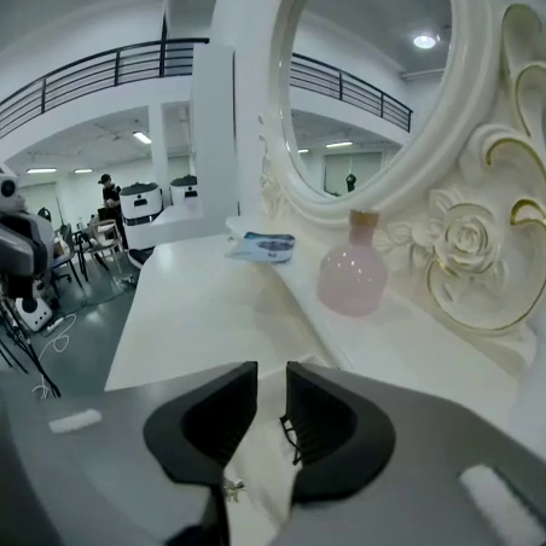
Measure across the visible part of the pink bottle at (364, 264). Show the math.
True size ≈ 6.7 cm
Opposite edges: (326, 255), (387, 270)
Size in the image = √((387 - 326)² + (270 - 255)²) = 63 px
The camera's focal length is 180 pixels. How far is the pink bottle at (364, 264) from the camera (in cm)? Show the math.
Depth = focal length × true size / size in the image = 180 × 6.7 / 63 = 19.1 cm
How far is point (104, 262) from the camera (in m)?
2.213
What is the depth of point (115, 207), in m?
2.124
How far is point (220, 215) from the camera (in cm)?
123.0
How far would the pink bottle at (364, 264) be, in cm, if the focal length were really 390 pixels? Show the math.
Depth = focal length × true size / size in the image = 390 × 6.7 / 63 = 41.5 cm
